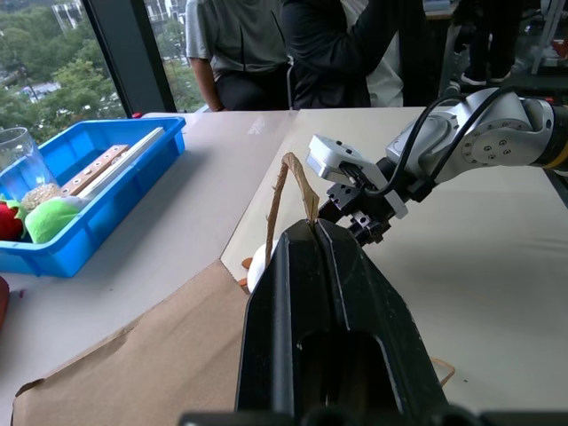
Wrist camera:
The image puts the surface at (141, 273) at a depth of 40.6 cm.
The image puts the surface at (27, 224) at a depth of 42.6 cm.
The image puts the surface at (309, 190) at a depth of 11.0 cm.
